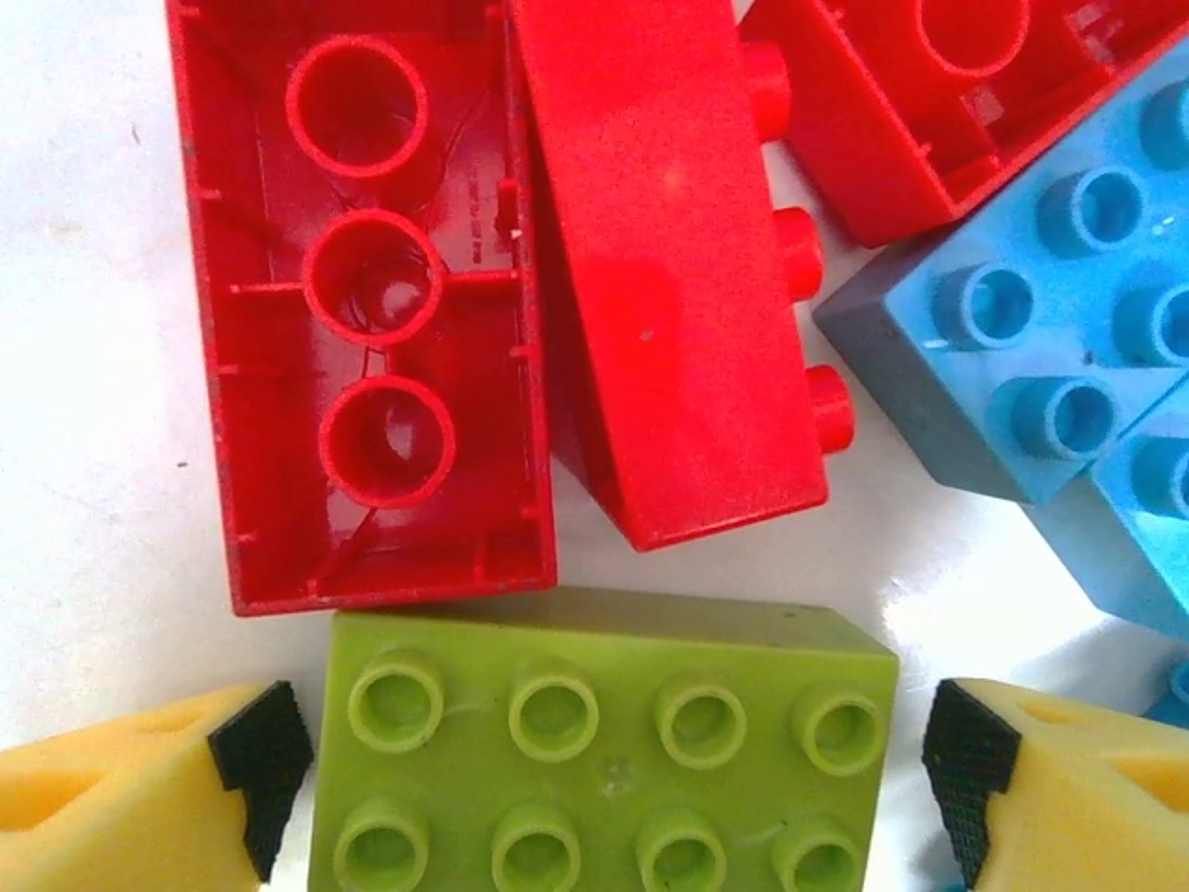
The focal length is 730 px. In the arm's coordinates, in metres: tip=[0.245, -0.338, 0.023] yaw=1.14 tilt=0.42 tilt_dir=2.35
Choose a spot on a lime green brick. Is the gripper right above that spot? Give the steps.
Lime green brick: at (604, 716)
Where the gripper would land: (607, 716)
Offset right in the image ≈ -0.003 m
Offset up in the image ≈ 0.006 m
Image right, in the arm's axes = (cos(yaw), sin(yaw)) = (cos(1.14), sin(1.14)) = (0.418, 0.909)
Image up, in the arm's axes = (-sin(yaw), cos(yaw)) = (-0.909, 0.418)
Move = offset right × image right + offset up × image up = -0.003 × (0.418, 0.909) + 0.006 × (-0.909, 0.418) = (-0.007, 0.000) m
Goal = tip + move = (0.245, -0.338) + (-0.007, 0.000) = (0.238, -0.338) m
Distance to move = √((-0.007)² + 0.000²) = 0.007 m
Lined up (within 0.02 m)? 0.007 < 0.02, so yes
